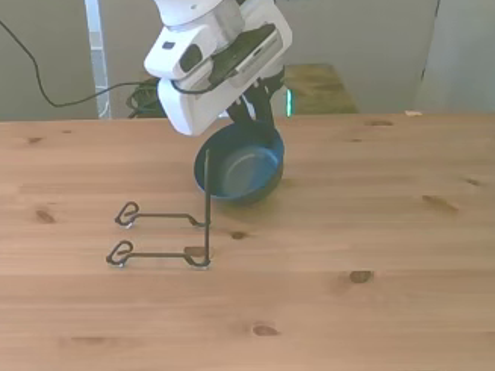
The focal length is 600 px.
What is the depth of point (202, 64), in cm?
68.7
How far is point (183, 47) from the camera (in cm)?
66.6
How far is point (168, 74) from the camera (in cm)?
67.0
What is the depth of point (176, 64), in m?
0.663
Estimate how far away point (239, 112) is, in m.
0.761
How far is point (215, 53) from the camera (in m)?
0.701
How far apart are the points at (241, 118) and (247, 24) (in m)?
0.122
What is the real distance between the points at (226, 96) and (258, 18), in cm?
10.3
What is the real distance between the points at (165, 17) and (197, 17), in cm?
3.9
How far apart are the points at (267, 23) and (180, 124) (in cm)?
17.3
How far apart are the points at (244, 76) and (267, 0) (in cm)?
9.7
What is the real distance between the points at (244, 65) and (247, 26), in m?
0.047
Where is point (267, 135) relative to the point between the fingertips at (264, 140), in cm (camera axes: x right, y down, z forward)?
0.2, -0.6, -1.5
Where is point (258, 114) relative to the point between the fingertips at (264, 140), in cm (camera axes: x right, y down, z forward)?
-1.3, -3.2, -3.2
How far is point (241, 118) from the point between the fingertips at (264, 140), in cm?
5.4
